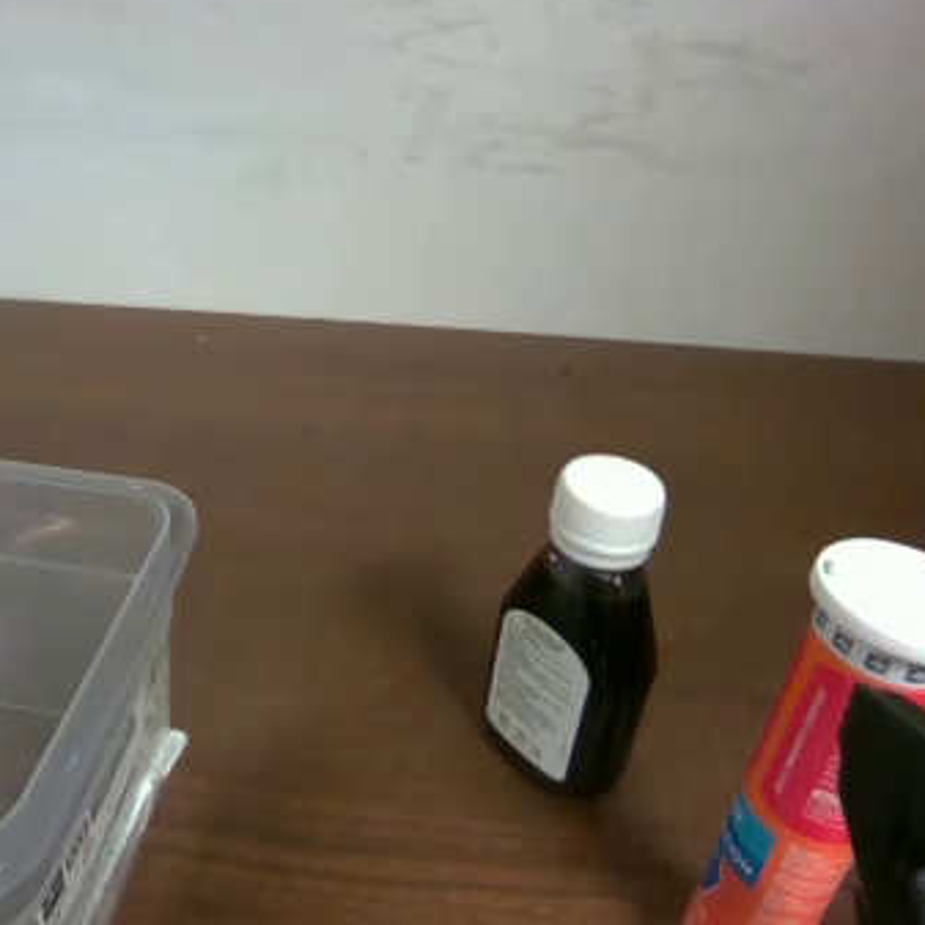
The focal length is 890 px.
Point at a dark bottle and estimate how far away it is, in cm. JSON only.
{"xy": [583, 635], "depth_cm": 26.0}
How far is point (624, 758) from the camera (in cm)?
28.9
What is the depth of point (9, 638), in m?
0.298
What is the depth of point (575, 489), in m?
0.245
